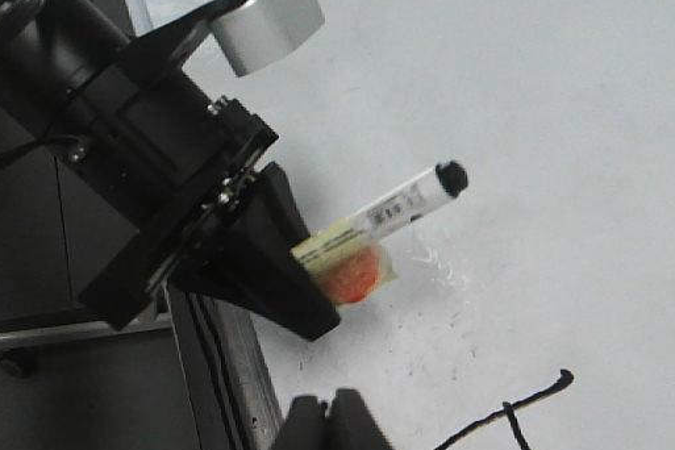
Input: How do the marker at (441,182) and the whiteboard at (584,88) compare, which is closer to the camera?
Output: marker
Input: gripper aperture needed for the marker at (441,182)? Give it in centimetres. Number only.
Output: 1.6
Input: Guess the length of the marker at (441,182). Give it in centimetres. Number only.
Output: 8.0
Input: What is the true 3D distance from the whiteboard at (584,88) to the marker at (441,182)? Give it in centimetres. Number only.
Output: 12.7
